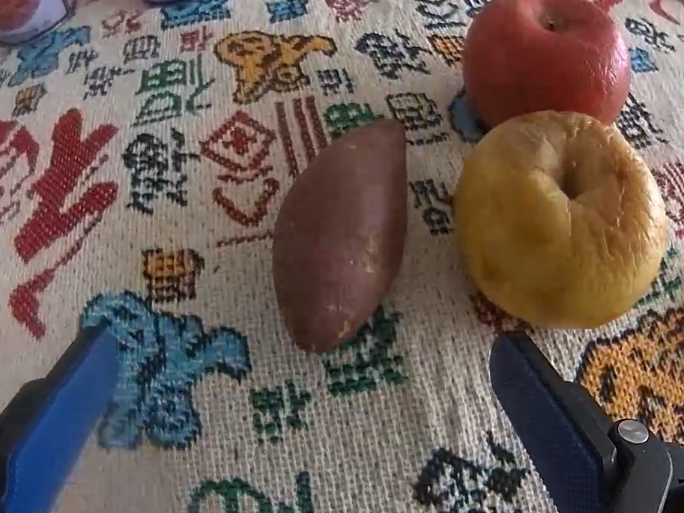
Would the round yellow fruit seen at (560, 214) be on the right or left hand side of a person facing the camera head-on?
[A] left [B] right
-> [A] left
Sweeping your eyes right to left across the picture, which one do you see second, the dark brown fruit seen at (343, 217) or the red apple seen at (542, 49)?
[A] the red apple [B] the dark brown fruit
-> [B] the dark brown fruit
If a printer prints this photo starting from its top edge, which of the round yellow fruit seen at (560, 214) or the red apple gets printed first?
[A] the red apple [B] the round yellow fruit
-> [A] the red apple
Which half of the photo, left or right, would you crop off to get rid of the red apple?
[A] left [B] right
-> [B] right
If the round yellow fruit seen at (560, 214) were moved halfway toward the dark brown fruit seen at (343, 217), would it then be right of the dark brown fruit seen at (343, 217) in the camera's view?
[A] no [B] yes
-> [B] yes
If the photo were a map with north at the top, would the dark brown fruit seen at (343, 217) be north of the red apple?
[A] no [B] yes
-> [A] no
